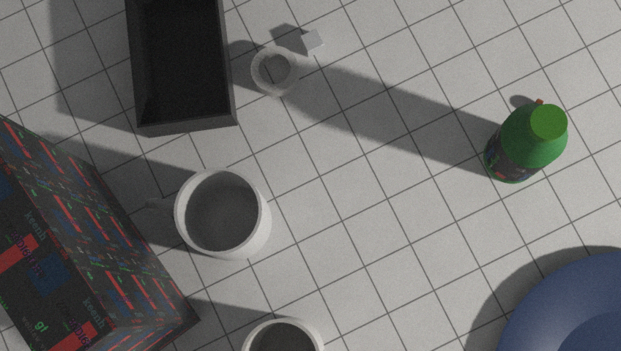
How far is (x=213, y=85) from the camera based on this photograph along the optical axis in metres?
0.805

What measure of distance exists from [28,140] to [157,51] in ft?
0.782

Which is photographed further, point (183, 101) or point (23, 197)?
point (183, 101)

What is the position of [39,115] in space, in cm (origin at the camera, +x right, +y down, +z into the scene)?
(-28.0, -6.2, 81.1)

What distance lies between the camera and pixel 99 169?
79.9cm

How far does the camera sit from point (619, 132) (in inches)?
30.74

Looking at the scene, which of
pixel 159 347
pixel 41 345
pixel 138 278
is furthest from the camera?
pixel 159 347

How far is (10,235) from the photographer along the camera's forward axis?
1.638ft

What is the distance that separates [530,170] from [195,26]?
1.209 ft

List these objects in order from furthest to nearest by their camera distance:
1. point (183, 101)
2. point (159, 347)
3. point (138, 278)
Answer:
point (183, 101) → point (159, 347) → point (138, 278)

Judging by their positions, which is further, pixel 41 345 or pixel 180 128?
pixel 180 128

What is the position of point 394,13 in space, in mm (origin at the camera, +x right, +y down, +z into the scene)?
(87, -168, 812)

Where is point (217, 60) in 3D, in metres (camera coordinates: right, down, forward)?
(-0.096, -0.119, 0.809)

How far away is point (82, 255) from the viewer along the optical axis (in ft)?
1.725

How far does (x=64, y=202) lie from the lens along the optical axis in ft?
1.902

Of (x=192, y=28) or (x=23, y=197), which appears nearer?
(x=23, y=197)

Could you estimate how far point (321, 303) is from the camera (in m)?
0.767

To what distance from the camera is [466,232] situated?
77.1 centimetres

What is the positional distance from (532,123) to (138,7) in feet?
1.401

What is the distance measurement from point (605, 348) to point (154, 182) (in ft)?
1.533

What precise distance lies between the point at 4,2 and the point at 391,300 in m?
0.511

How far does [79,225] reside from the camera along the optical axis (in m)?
0.574

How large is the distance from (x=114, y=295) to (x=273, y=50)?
1.131ft
